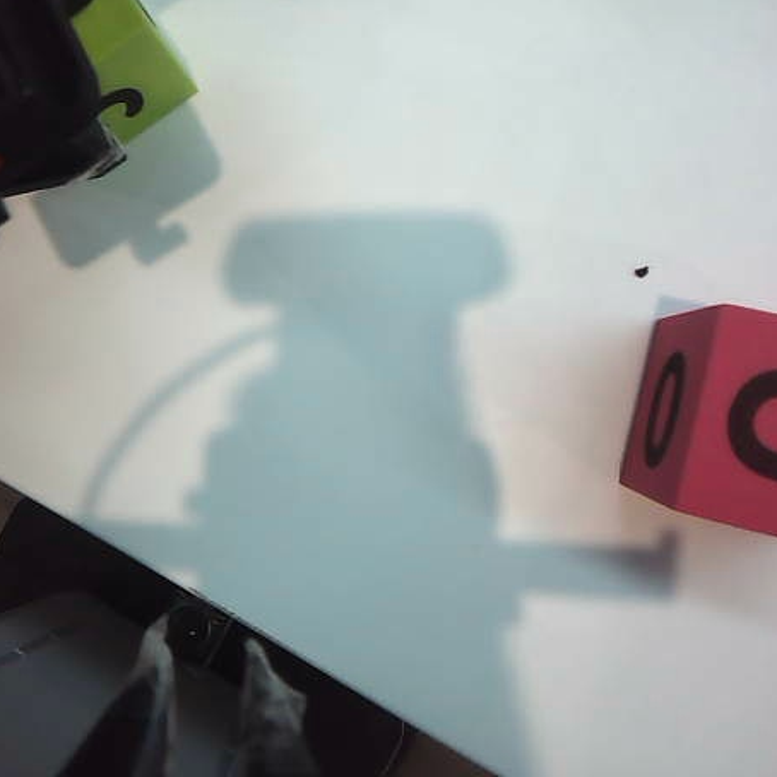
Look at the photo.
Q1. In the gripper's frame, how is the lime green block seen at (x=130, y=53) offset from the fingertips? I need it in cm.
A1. 3.7 cm to the left, 4.0 cm up, 17.7 cm forward

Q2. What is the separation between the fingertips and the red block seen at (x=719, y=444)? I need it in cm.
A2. ~14.2 cm

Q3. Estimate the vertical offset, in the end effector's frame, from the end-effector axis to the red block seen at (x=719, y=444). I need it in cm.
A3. 2.9 cm down

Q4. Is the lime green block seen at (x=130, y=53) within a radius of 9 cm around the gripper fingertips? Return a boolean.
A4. false

